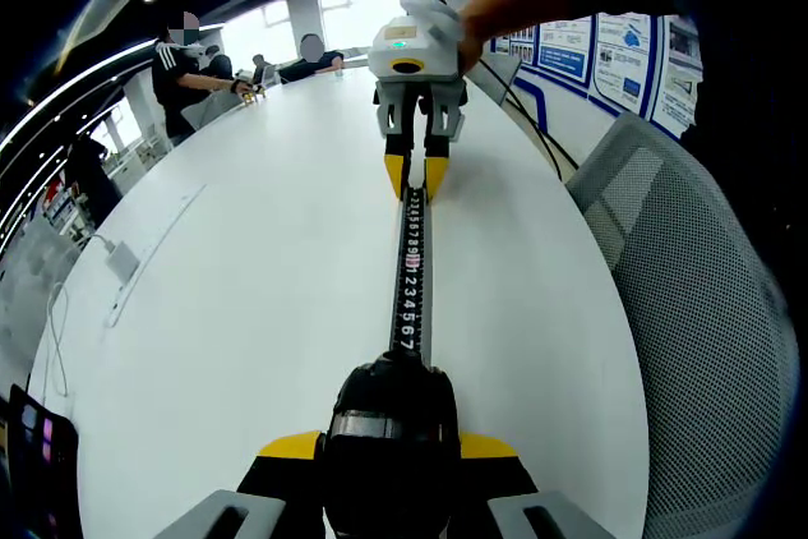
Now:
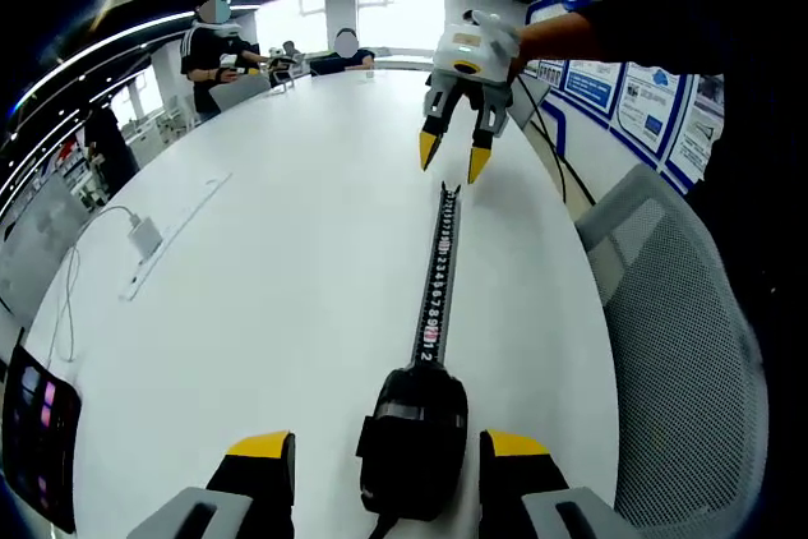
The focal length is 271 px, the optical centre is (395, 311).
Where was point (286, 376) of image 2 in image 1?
[262, 385]
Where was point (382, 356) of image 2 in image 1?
[363, 352]
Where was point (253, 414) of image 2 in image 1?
[233, 430]
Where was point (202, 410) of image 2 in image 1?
[185, 430]
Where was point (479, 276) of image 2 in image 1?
[465, 251]
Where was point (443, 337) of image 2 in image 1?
[430, 322]
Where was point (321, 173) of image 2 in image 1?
[291, 172]
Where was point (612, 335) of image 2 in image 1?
[621, 299]
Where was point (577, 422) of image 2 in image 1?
[597, 400]
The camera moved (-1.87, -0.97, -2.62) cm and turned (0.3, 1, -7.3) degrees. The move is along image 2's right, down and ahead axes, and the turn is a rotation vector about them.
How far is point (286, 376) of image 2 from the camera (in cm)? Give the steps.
In image 1: (262, 385)
Lens distortion: too large to triangulate
Depth ≈ 19.9 cm
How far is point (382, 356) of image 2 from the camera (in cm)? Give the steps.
In image 1: (363, 352)
Lens distortion: small
Without the rotation = (363, 352) rotated by (-0.3, -1, 7.3) degrees = (353, 349)
Shift in x = 353 - 382 = -29 px
Pixels from centre = 353 - 395 = -42 px
Depth = (focal length * move right - pixels from centre * move ahead) / shift = (271 * (-1.87) - (-42) * (-2.62)) / (-29) = (-506.77 - 110.04) / (-29) = -616.81 / (-29) = 21.3 cm
